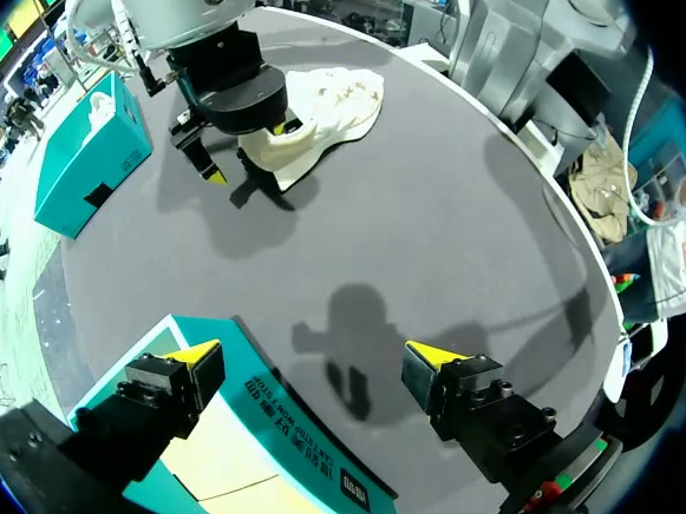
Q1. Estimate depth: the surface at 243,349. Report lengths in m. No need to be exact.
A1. 0.27 m

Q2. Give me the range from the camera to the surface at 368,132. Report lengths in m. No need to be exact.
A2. 0.38 m

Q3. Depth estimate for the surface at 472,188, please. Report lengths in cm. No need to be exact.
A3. 36 cm

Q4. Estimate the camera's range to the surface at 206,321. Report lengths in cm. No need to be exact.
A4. 23 cm

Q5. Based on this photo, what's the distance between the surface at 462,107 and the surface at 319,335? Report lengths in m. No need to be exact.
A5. 0.52 m

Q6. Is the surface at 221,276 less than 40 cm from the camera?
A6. yes

